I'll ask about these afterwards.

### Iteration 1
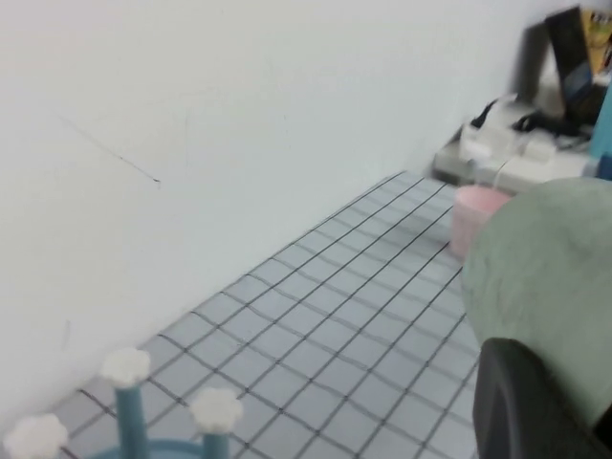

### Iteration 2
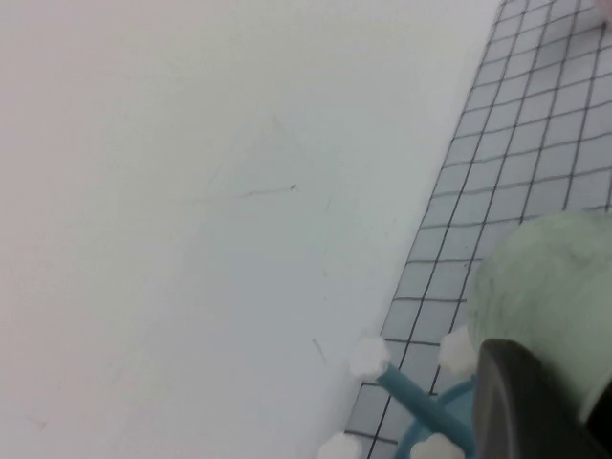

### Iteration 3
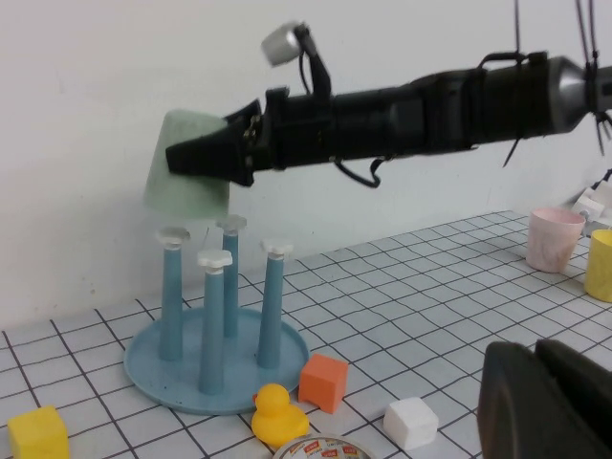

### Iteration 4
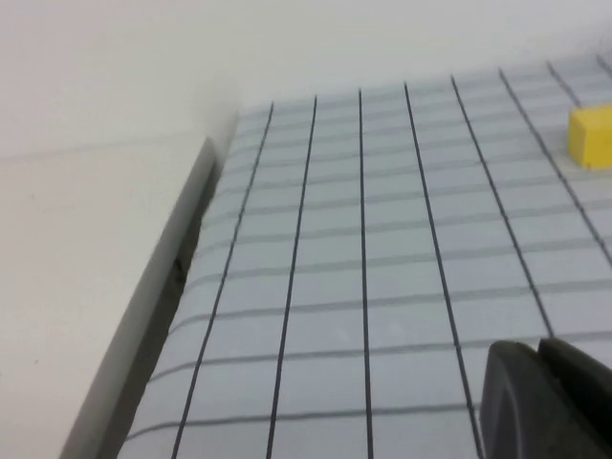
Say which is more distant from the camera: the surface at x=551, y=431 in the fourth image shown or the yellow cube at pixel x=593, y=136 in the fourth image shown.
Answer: the yellow cube at pixel x=593, y=136 in the fourth image shown
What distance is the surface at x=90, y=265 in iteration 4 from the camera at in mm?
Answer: 488 millimeters
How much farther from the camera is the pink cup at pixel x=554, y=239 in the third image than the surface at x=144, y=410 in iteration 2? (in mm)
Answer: 510 millimeters
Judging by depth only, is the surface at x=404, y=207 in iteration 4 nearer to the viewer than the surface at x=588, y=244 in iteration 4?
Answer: no
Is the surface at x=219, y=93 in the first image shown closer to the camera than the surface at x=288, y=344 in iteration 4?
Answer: no
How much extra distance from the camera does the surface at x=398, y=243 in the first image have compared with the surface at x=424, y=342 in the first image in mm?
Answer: 219 millimeters
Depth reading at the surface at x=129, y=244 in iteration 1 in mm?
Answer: 558 millimeters
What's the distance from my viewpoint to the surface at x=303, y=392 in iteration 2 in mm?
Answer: 557 millimeters
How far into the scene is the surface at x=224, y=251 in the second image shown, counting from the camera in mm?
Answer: 510 millimeters
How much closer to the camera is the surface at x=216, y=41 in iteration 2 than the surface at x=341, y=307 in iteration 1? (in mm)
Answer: 205 millimeters
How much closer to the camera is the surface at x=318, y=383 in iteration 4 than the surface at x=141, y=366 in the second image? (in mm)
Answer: 119 millimeters
